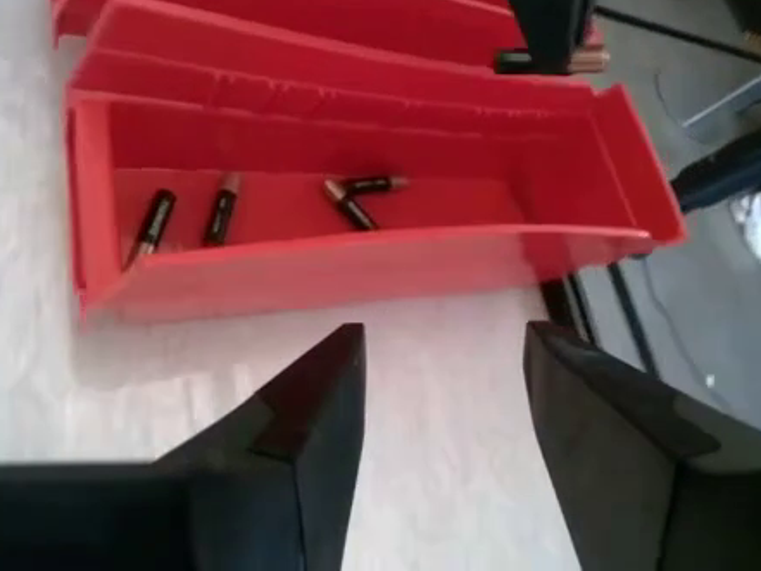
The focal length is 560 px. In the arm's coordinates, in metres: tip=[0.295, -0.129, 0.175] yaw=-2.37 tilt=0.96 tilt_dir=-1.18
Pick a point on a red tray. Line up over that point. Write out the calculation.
Red tray: pixel (537, 199)
Going straight down, the gripper lands at: (223, 467)
Error right in the image ≈ 0.178 m
Error up in the image ≈ 0.180 m
Image right, in the arm's axes = (cos(yaw), sin(yaw)) = (cos(-2.37), sin(-2.37)) = (-0.717, -0.697)
Image up, in the arm's axes = (-sin(yaw), cos(yaw)) = (0.697, -0.717)
Move = error right * image right + error up * image up = 0.178 * (-0.717, -0.697) + 0.180 * (0.697, -0.717) = (-0.002, -0.253) m
New position = tip + move = (0.295, -0.129) + (-0.002, -0.253) = (0.293, -0.382) m
Distance to move = sqrt((-0.002)^2 + (-0.253)^2) = 0.253 m
Lined up to begin with (within 0.02 m)? 0.253 >= 0.02, so no
